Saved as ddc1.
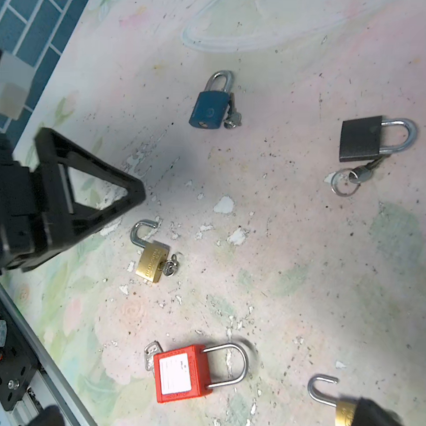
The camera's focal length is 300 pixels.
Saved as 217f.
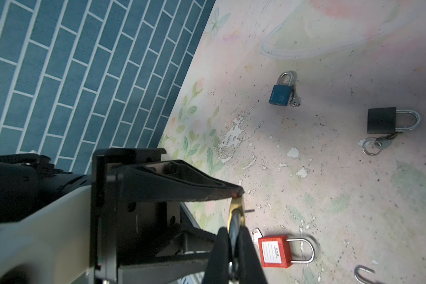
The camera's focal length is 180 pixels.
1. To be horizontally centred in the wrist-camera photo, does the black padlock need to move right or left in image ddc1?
Left
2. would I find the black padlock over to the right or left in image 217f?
Right
